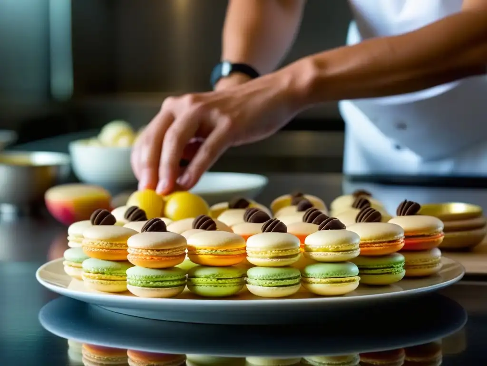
How much does the white platter at pixel 240,301 measure along its longest side?
[A] 30.7 cm
[B] 17.1 cm
A
Whats the length of the orange macaron at pixel 216,248
[A] 1.8 cm
[B] 4.3 cm
[C] 2.8 cm
B
Is it the green macaron at pixel 330,278 or the white ceramic bowl at pixel 228,186 that's farther from the camera?
[A] the white ceramic bowl
[B] the green macaron
A
How far does the cream colored macaron at pixel 189,226 extend at its longest?
[A] 55.4 cm
[B] 11.7 cm
[C] 25.5 cm
[D] 5.4 cm
D
